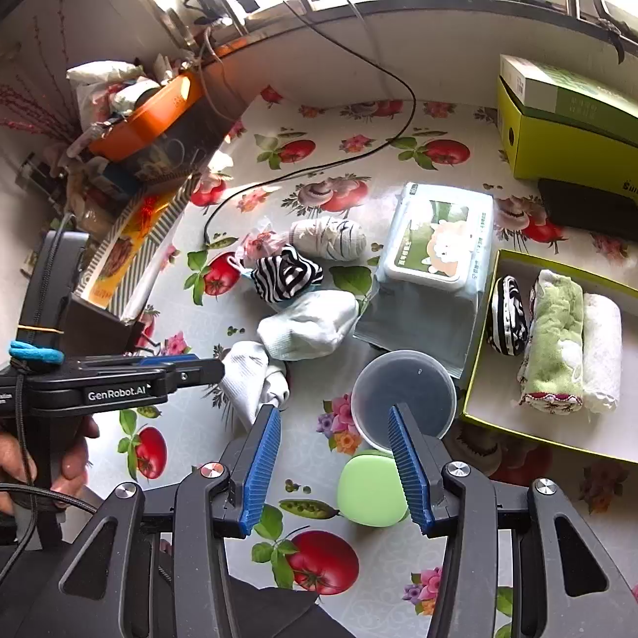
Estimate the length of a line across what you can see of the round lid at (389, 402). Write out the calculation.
Physical span ~ 7.0 cm
Opposite edges: (352, 414), (453, 383)
Span in the image = sqrt((453 - 352)**2 + (414 - 383)**2) = 106 px
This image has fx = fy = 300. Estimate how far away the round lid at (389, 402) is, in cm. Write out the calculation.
Distance from the camera = focal length * physical span / span in the image = 300 * 7.0 / 106 = 19.8 cm
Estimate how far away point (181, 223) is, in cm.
42.5
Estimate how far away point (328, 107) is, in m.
0.477
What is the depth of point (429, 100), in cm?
39.4
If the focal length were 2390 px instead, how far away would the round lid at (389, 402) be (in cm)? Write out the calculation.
Distance from the camera = focal length * physical span / span in the image = 2390 * 7.0 / 106 = 157.8 cm
